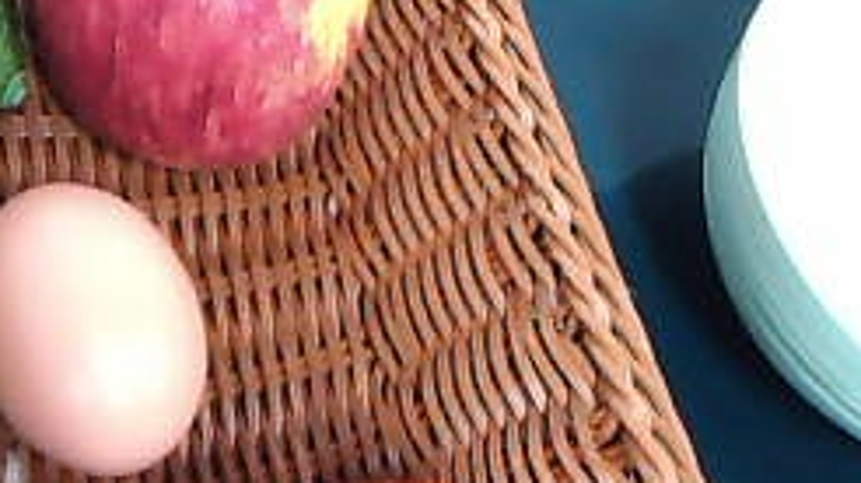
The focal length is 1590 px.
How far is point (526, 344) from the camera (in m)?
0.320
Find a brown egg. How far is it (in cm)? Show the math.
Pixel: (89, 337)
Edge pixels: (85, 187), (85, 470)
Apparent span = 470 - 187 = 283 px
Physical span ≈ 5.5 cm
Distance from the camera = focal length × physical span / apparent span = 1590 × 5.5 / 283 = 30.9 cm
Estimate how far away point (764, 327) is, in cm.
34.2
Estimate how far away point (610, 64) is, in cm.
42.6
